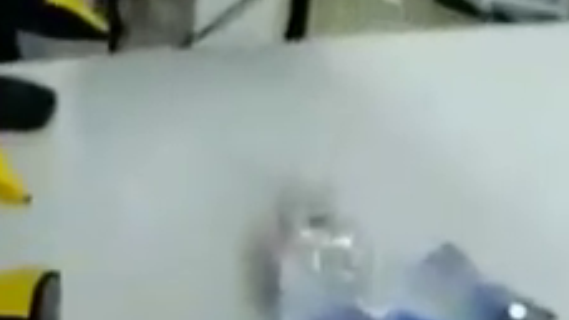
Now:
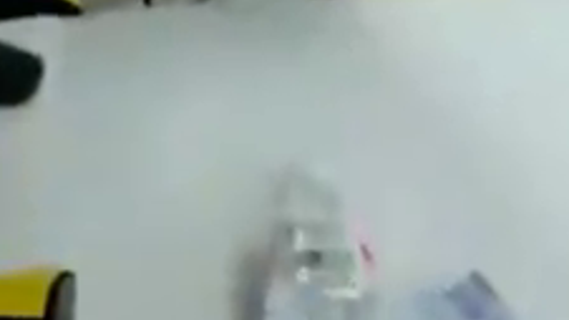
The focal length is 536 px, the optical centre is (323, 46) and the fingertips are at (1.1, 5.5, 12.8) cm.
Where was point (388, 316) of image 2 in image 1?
[381, 279]
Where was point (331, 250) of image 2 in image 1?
[336, 216]
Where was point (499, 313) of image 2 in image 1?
[471, 272]
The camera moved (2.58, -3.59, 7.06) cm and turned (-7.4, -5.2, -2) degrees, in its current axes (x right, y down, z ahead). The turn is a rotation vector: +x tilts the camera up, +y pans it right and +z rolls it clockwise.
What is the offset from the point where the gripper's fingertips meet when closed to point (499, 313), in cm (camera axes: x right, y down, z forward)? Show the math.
Match in image 1: (471, 272)
Lens distortion: too large to triangulate
Estimated depth: about 25.3 cm
Right of the camera: about 9.6 cm
Down from the camera: about 14.5 cm
Offset = (right, down, depth) - fingertips = (9.6, 14.5, 25.3) - (1.1, 5.5, 12.8) = (8.5, 9.0, 12.5) cm
Between the fingers? no
